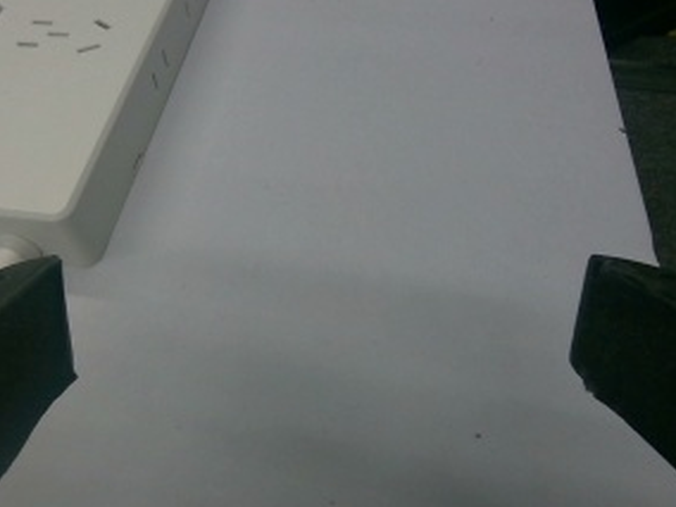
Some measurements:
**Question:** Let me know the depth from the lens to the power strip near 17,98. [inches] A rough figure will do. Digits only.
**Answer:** 6

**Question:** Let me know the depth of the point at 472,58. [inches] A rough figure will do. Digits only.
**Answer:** 8

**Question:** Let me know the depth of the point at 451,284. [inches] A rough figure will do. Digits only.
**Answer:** 6

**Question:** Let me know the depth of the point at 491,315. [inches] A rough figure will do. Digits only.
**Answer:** 6

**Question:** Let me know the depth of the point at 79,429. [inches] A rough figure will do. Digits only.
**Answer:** 5

